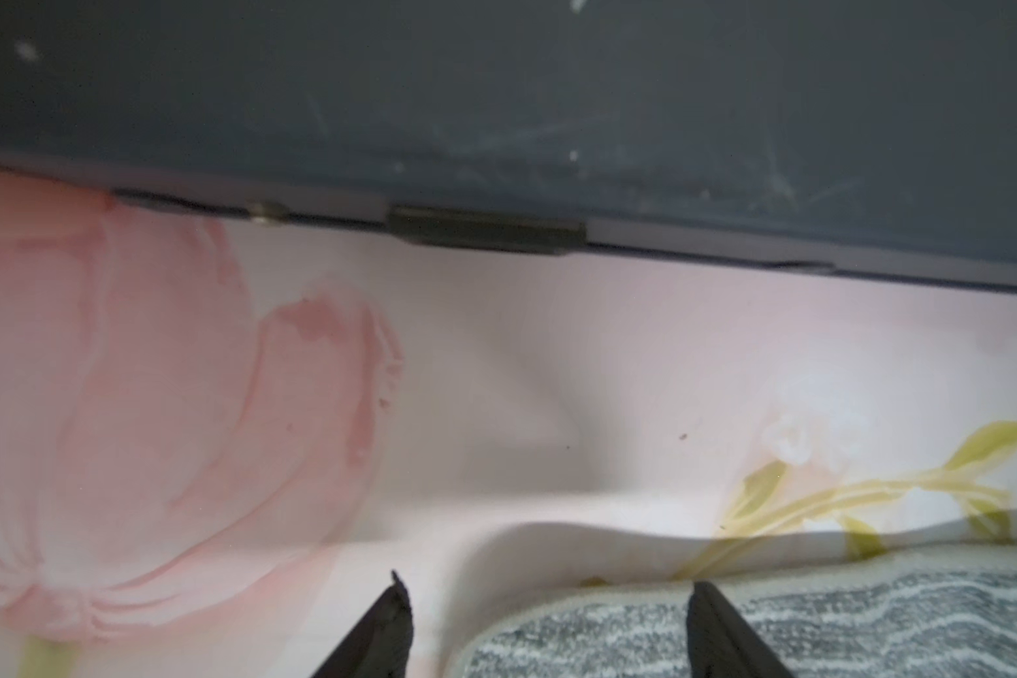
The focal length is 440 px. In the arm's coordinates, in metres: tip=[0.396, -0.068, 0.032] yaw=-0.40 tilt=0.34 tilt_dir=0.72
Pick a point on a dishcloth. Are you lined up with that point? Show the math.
Dishcloth: at (880, 656)
Going straight down, the gripper lands at: (538, 545)
Offset right in the image: about 0.111 m
Offset up in the image: about -0.047 m
Image right, in the arm's axes = (cos(yaw), sin(yaw)) = (cos(-0.40), sin(-0.40)) = (0.921, -0.389)
Image up, in the arm's axes = (-sin(yaw), cos(yaw)) = (0.389, 0.921)
Move = offset right * image right + offset up * image up = 0.111 * (0.921, -0.389) + (-0.047) * (0.389, 0.921) = (0.084, -0.086) m
Goal = tip + move = (0.396, -0.068) + (0.084, -0.086) = (0.480, -0.154) m
Length of the move = sqrt(0.084^2 + (-0.086)^2) = 0.120 m
Lined up (within 0.02 m)? 0.120 >= 0.02, so no
